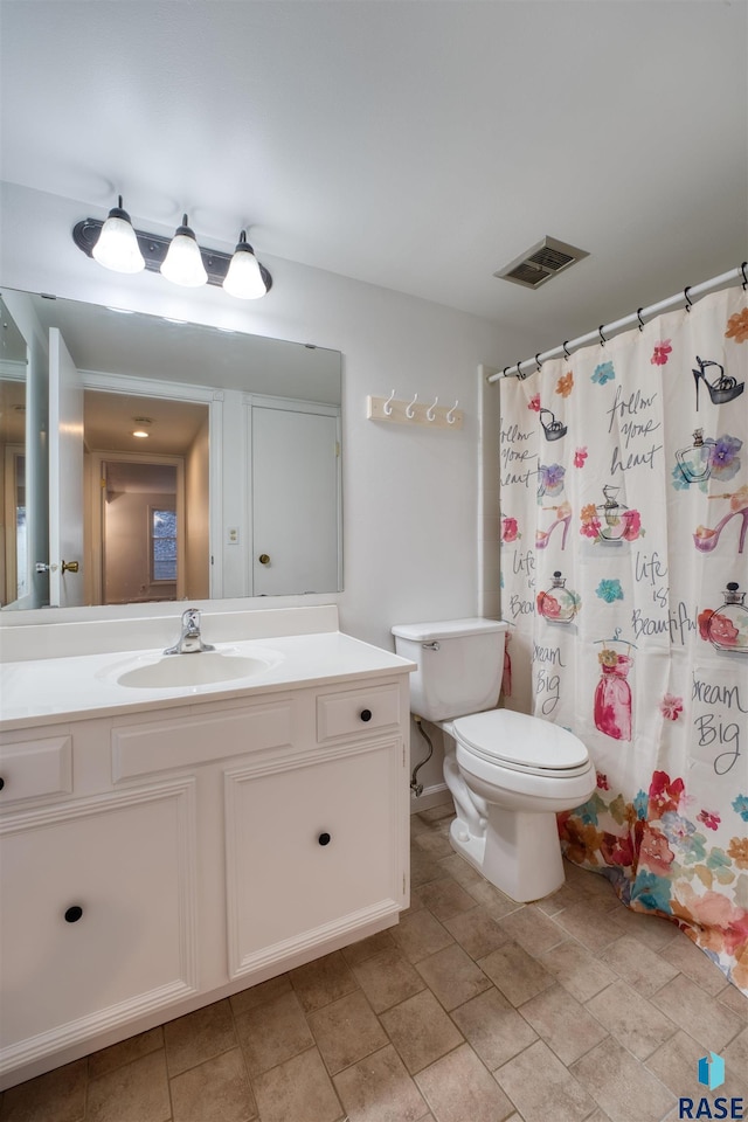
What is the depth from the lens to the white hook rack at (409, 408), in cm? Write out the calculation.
Edges: (366, 405), (462, 414)
Actual span parallel to the image plane ≈ 39.4 cm
Span in the image = √((462 − 366)² + (414 − 405)²) = 96 px
Focal length ≈ 470 px
Distance = focal length × actual span ÷ span in the image = 470 × 39.4 ÷ 96 = 192.9 cm
